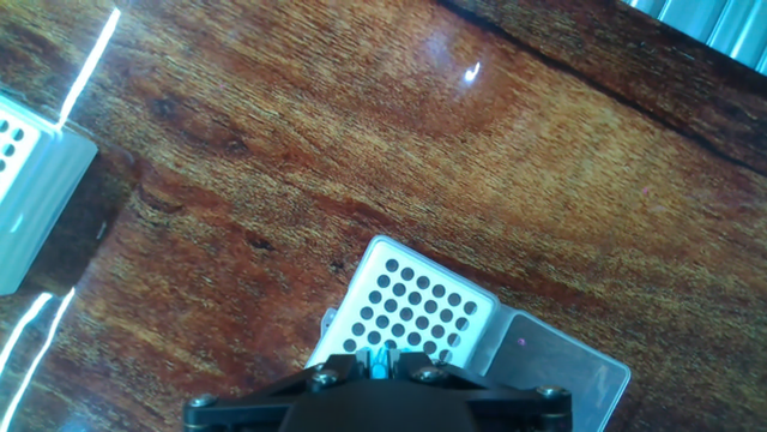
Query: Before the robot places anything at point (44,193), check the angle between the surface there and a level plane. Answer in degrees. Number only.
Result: 88
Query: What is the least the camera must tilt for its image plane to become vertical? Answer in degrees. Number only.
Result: 87
